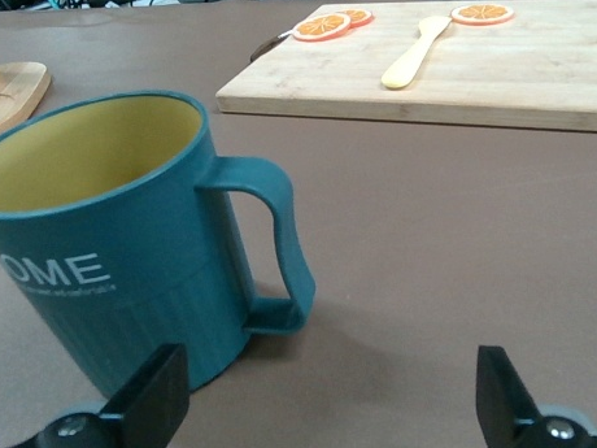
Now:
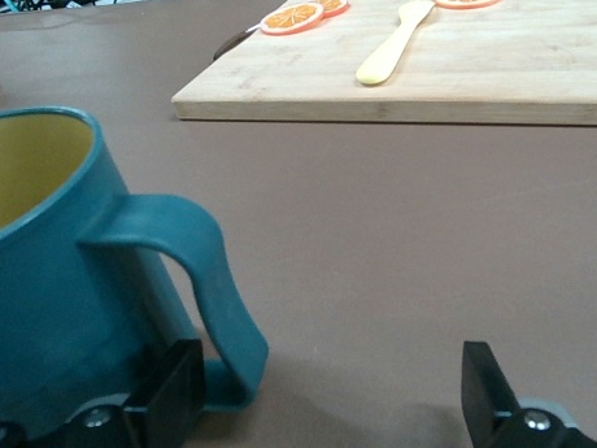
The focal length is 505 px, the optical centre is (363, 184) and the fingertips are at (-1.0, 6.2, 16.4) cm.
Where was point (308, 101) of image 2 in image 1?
[338, 101]
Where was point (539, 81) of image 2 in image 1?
[541, 91]
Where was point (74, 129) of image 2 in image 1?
[178, 108]
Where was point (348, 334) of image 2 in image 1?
[375, 287]
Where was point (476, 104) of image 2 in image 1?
[486, 109]
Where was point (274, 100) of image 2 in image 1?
[308, 98]
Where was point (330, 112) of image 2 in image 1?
[357, 111]
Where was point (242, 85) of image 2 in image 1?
[279, 84]
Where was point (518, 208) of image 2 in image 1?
[519, 197]
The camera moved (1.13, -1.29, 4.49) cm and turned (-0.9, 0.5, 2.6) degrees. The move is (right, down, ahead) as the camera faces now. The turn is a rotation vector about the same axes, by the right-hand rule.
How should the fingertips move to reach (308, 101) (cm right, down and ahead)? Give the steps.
Same point in image 1: (338, 101)
Lens distortion: small
With the camera's turn undone = (338, 101) rotated by (0.9, -0.5, -2.6) degrees = (330, 94)
Parallax in x = 330 − 308 = 22 px
Pixels from centre = 330 − 363 = -33 px
Depth = (focal length × move right − pixels from centre × move ahead) / parallax = (505 × 1.13 − (-33) × 4.49) / 22 = (570.65 − (-148.17)) / 22 = 718.82 / 22 = 32.7 cm
Right of the camera = (x − centre x) × depth / focal length = (308 − 363) × 32.7 / 505 = -3.6 cm
Down from the camera = (y − centre y) × depth / focal length = (101 − 184) × 32.7 / 505 = -5.4 cm
Offset = (right, down, depth) − fingertips = (-3.6, -5.4, 32.7) − (-1.0, 6.2, 16.4) = (-2.6, -11.6, 16.3) cm
Between the fingers? no
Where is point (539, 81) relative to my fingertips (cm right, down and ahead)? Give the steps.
Same point in image 1: (541, 91)
Lens distortion: small
With the camera's turn undone = (541, 91) rotated by (0.9, -0.5, -2.6) degrees = (532, 75)
Parallax in x = 532 − 539 = -7 px, too small to triangulate
Depth ≈ 29.5 cm
Right of the camera = (x − centre x) × depth / focal length = (539 − 363) × 29.5 / 505 = 10.3 cm
Down from the camera = (y − centre y) × depth / focal length = (81 − 184) × 29.5 / 505 = -6.0 cm
Offset = (right, down, depth) − fingertips = (10.3, -6.0, 29.5) − (-1.0, 6.2, 16.4) = (11.3, -12.2, 13.1) cm
Between the fingers? no
